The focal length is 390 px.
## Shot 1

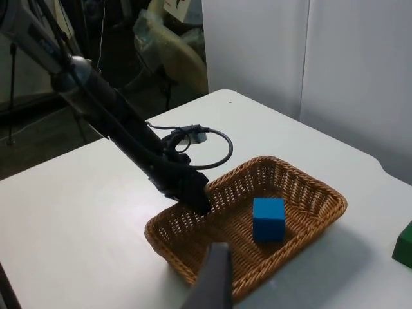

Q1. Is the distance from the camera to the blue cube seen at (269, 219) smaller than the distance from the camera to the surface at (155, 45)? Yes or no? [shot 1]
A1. Yes.

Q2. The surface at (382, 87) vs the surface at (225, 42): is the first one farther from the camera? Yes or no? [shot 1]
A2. No.

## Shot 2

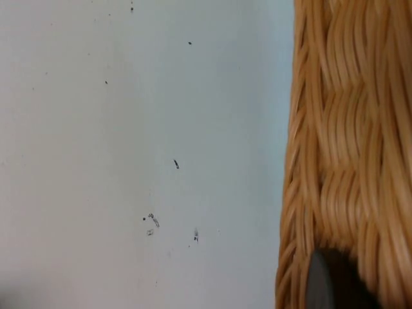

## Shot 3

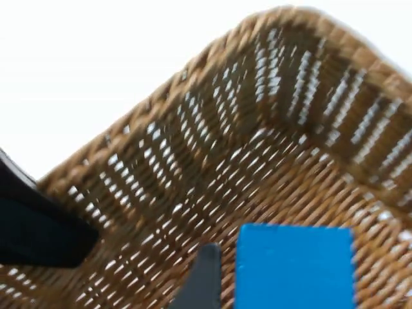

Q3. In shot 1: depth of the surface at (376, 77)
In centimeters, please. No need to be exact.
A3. 81 centimetres.

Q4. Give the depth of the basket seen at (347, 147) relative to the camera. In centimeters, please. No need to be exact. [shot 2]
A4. 10 centimetres.

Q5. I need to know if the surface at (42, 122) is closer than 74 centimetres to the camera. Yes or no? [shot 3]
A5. Yes.

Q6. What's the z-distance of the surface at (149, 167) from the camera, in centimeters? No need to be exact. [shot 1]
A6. 57 centimetres.

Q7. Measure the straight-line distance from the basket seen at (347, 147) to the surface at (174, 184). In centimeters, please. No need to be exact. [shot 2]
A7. 19 centimetres.

